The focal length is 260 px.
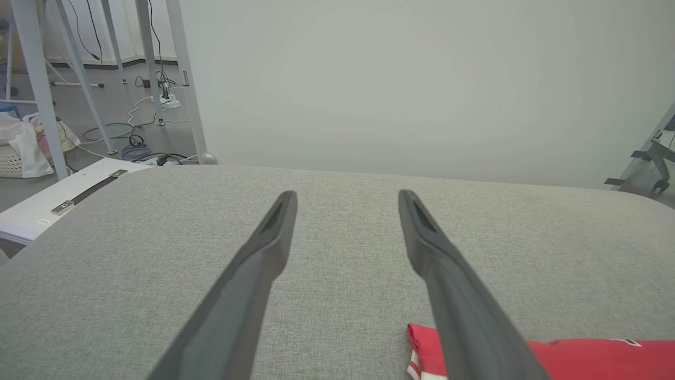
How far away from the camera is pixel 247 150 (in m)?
0.69

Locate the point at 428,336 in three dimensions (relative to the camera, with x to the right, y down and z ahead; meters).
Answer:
(0.077, 0.132, 0.212)

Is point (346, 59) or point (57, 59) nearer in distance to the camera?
point (346, 59)

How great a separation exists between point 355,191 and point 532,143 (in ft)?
1.81

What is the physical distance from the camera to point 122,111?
1.56 meters

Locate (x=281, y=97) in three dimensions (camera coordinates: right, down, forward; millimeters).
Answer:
(-129, -196, 606)

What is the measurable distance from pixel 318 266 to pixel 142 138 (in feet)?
4.75

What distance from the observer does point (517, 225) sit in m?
0.35

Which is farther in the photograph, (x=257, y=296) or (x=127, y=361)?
(x=127, y=361)

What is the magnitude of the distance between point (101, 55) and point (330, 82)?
102.89 inches

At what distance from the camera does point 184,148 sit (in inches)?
48.32

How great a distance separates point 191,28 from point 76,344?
1.884ft

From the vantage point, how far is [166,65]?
2090mm

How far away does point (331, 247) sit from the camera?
0.29m

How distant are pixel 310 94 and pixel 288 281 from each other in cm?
46.1

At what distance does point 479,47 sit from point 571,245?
1.382ft

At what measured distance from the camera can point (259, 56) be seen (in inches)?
21.95

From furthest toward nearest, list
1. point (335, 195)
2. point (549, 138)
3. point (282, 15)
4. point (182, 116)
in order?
point (182, 116) → point (549, 138) → point (282, 15) → point (335, 195)

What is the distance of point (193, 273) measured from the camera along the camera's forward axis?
0.827 feet

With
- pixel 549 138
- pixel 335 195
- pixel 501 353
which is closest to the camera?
pixel 501 353

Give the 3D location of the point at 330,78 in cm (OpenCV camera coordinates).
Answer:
(-1.3, -22.9, 57.9)

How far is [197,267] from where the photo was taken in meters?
0.26
